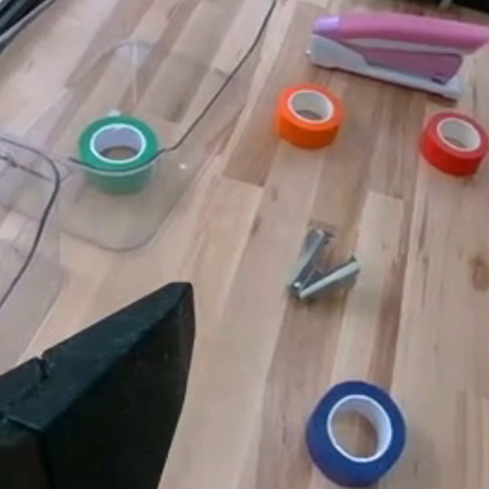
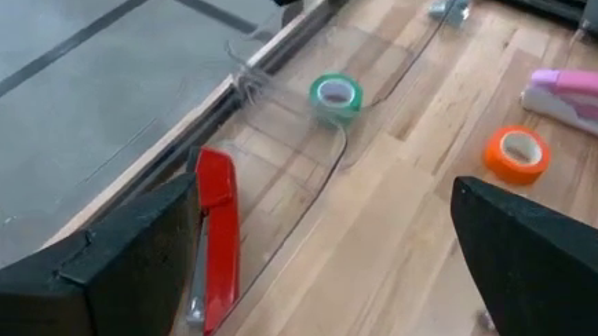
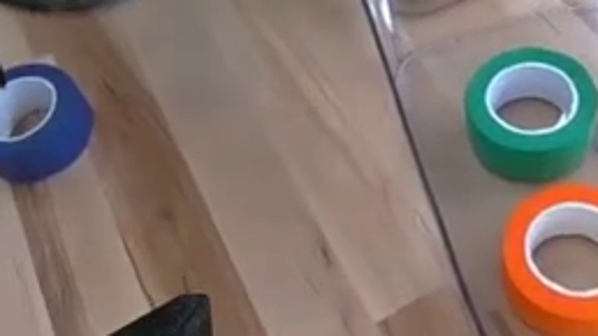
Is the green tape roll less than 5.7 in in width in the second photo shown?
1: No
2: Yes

2: Yes

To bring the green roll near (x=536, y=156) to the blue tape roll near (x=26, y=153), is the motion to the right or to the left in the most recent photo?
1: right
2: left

2: left

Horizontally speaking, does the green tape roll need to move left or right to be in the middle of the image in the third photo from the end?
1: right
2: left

1: right

